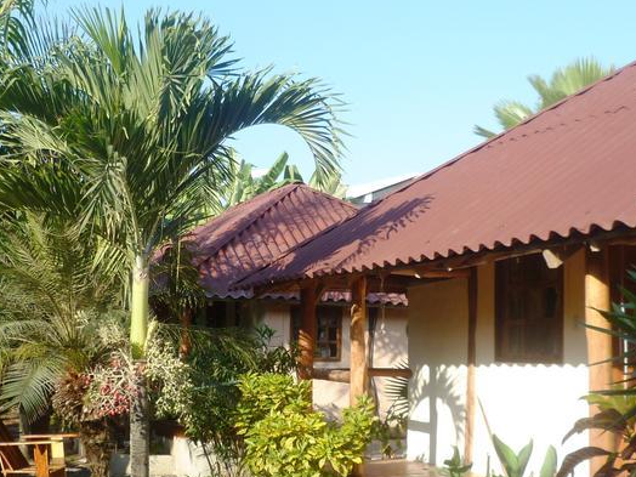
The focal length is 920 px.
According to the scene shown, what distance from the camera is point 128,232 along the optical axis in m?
8.09

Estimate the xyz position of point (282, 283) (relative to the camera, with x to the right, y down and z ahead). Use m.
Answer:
(-0.42, 0.52, 10.71)

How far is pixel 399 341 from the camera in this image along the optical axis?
18571mm

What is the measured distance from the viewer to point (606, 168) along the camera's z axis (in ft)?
25.2

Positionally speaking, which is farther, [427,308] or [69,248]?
[427,308]

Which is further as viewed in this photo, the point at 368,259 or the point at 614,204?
the point at 368,259

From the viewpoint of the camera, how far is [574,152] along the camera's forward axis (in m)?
8.81

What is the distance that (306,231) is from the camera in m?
15.5

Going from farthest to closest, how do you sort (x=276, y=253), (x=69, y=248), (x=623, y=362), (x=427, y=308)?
(x=276, y=253) → (x=427, y=308) → (x=69, y=248) → (x=623, y=362)

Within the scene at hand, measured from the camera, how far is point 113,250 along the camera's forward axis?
8.34 metres

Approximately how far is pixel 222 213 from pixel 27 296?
10.2 metres

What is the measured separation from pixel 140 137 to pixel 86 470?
8645 mm

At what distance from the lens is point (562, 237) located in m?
6.51

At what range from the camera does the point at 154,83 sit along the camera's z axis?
312 inches

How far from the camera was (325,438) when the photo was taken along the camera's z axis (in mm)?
8463

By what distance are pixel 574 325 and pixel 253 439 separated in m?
3.22

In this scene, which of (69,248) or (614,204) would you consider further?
(69,248)

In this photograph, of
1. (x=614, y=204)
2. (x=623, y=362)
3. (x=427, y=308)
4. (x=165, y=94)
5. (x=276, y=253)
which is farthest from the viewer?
(x=276, y=253)

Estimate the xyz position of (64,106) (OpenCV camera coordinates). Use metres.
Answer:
(-2.19, -1.14, 7.96)

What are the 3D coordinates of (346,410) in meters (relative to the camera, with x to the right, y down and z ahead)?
(0.27, 1.65, 8.80)

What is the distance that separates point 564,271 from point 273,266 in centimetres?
435

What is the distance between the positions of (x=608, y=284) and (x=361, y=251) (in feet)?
11.0

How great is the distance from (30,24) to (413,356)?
238 inches
